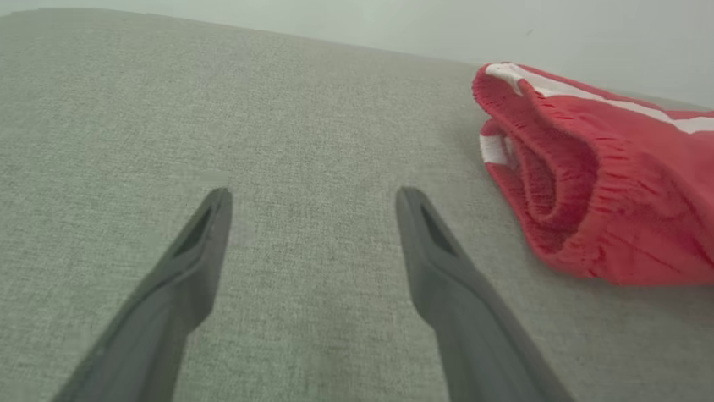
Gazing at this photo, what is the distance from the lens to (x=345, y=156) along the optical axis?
232 millimetres

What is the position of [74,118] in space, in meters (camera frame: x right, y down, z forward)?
(-0.161, -0.047, 0.216)

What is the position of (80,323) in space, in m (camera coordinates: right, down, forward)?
(-0.100, 0.045, 0.139)

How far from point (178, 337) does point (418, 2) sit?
1.834 ft

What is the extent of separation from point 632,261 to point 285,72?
9.46 inches

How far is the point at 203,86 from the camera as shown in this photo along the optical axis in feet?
0.863

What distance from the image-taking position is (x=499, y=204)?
227 mm

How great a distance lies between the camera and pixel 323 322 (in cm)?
15.9

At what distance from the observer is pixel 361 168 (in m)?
0.225

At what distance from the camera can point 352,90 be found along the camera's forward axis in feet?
0.973

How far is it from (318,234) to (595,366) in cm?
12.3

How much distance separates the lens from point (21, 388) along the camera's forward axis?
0.122 m

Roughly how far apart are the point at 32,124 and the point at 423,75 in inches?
11.09

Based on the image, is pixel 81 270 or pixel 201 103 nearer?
pixel 81 270

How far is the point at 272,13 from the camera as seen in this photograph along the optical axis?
53.6 cm

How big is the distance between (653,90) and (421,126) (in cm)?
54.0

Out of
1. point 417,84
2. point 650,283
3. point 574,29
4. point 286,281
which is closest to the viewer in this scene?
point 286,281

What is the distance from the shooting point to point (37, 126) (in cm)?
20.7

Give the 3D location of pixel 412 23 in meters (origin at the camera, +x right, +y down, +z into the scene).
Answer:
(0.074, -0.239, 0.556)

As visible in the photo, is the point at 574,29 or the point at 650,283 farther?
the point at 574,29

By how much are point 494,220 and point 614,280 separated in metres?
0.056

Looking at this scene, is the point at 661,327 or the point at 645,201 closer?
the point at 645,201

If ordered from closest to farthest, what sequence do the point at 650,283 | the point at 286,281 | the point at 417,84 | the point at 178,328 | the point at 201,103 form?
the point at 178,328
the point at 286,281
the point at 650,283
the point at 201,103
the point at 417,84
